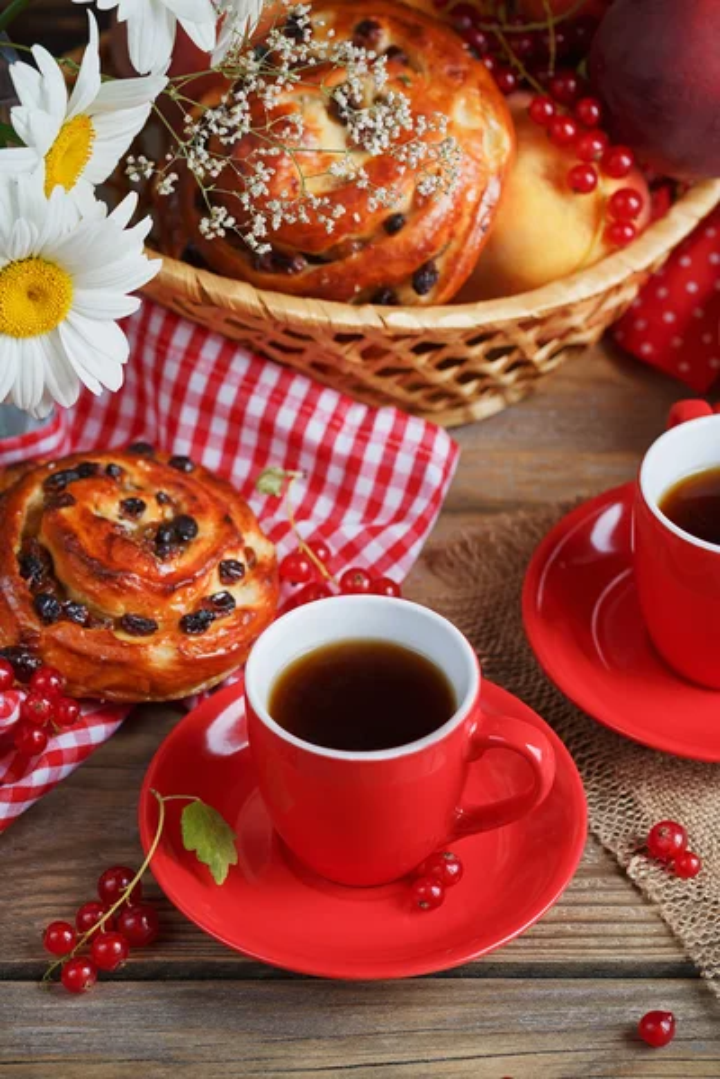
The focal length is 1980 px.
**Question:** Looking at the nectarine at column 544, row 218, how wide is it?
Options: 5.4 cm | 2.8 cm
**Answer:** 5.4 cm

**Question:** What's the overall length of the green stem of currant at column 128, row 887?
Options: 6.2 cm | 10.8 cm
**Answer:** 6.2 cm

**Question:** How wide must the gripper open to fit around the red ceramic cup at column 382, row 783?
Options: 6.7 cm | 12.2 cm
**Answer:** 6.7 cm

**Question:** Teleop here, how wide is the red coffee cup handle at column 528, row 752 so I can set the jaws?
Options: 3.5 cm | 5.6 cm | 8.8 cm | 2.2 cm
**Answer:** 2.2 cm

**Question:** Check whether the width of the red saucer at column 341, row 912 is under 7 cm.
Options: No | Yes
**Answer:** No

**Question:** The white ceramic cup rim at column 348, row 635: how long?
Options: 6.2 cm | 27.4 cm | 13.0 cm | 2.9 cm
**Answer:** 6.2 cm

**Question:** Which is farther from the spot the photo was taken from, the red ceramic cup at column 382, row 783 or the nectarine at column 544, row 218?
Options: the red ceramic cup | the nectarine
**Answer:** the nectarine

